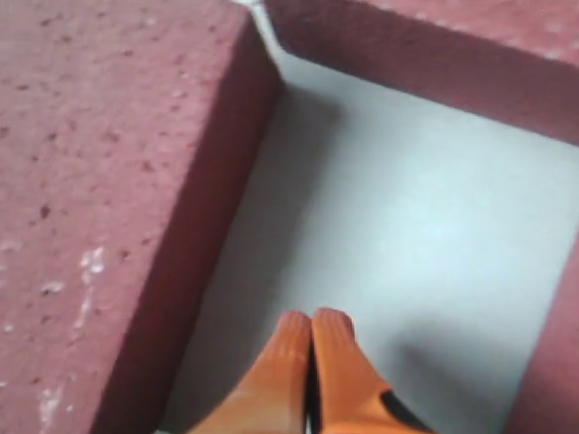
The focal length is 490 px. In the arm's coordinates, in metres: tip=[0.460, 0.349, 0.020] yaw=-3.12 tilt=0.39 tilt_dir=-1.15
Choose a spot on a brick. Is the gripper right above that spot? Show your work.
Brick: pixel (137, 103)
Going straight down, the gripper lands at: (330, 315)
Gap right in the picture ≈ -0.043 m
Gap up in the picture ≈ 0.058 m
Picture right, in the arm's axes = (cos(yaw), sin(yaw)) = (cos(-3.12), sin(-3.12)) = (-1.000, -0.022)
Picture up, in the arm's axes = (-sin(yaw), cos(yaw)) = (0.022, -1.000)
Move = gap right · picture right + gap up · picture up = -0.043 · (-1.000, -0.022) + 0.058 · (0.022, -1.000) = (0.044, -0.057) m
Goal = tip + move = (0.460, 0.349) + (0.044, -0.057) = (0.504, 0.292) m
Length of the move = √(0.044² + (-0.057)²) = 0.072 m
Lined up (within 0.02 m)? 0.072 ≥ 0.02, so no
